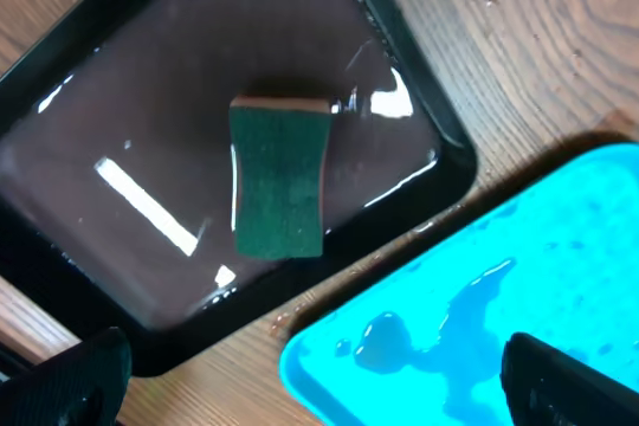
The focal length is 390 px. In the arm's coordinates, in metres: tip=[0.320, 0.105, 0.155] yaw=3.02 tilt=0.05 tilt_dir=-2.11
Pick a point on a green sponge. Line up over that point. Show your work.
Green sponge: pixel (279, 175)
Going straight down, the gripper lands at: (310, 180)
Gap right in the image ≈ -0.017 m
Gap up in the image ≈ 0.003 m
Image right, in the arm's axes = (cos(yaw), sin(yaw)) = (cos(3.02), sin(3.02)) = (-0.993, 0.121)
Image up, in the arm's axes = (-sin(yaw), cos(yaw)) = (-0.121, -0.993)
Move = gap right · image right + gap up · image up = -0.017 · (-0.993, 0.121) + 0.003 · (-0.121, -0.993) = (0.017, -0.005) m
Goal = tip + move = (0.320, 0.105) + (0.017, -0.005) = (0.337, 0.100) m
Length of the move = √(0.017² + (-0.005)²) = 0.018 m
Lined up before moving (within 0.02 m)? 0.018 < 0.02, so yes
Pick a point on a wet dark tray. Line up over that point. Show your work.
Wet dark tray: pixel (79, 202)
Going straight down, the gripper lands at: (310, 180)
Gap right in the image ≈ -0.153 m
Gap up in the image ≈ -0.027 m
Image right, in the arm's axes = (cos(yaw), sin(yaw)) = (cos(3.02), sin(3.02)) = (-0.993, 0.121)
Image up, in the arm's axes = (-sin(yaw), cos(yaw)) = (-0.121, -0.993)
Move = gap right · image right + gap up · image up = -0.153 · (-0.993, 0.121) + (-0.027) · (-0.121, -0.993) = (0.155, 0.008) m
Goal = tip + move = (0.320, 0.105) + (0.155, 0.008) = (0.475, 0.113) m
Length of the move = √(0.155² + 0.008²) = 0.155 m
Lined up before moving (within 0.02 m)? 0.155 ≥ 0.02, so no
